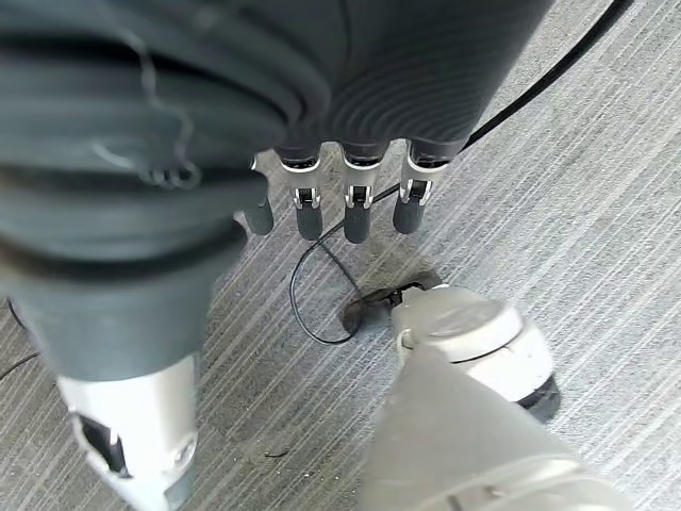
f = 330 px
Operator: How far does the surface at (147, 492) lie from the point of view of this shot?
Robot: 72 mm
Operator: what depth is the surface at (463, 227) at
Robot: 561 mm
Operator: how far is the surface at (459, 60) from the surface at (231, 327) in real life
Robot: 572 mm
